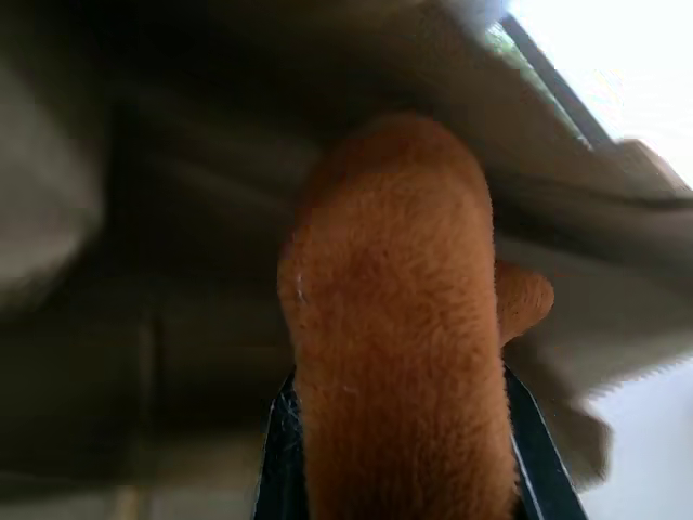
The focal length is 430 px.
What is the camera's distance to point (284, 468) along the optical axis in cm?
5.7

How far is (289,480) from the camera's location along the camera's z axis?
0.184ft

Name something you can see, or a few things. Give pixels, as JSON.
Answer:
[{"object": "orange toy", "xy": [395, 326]}]

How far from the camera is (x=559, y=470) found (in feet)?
0.19
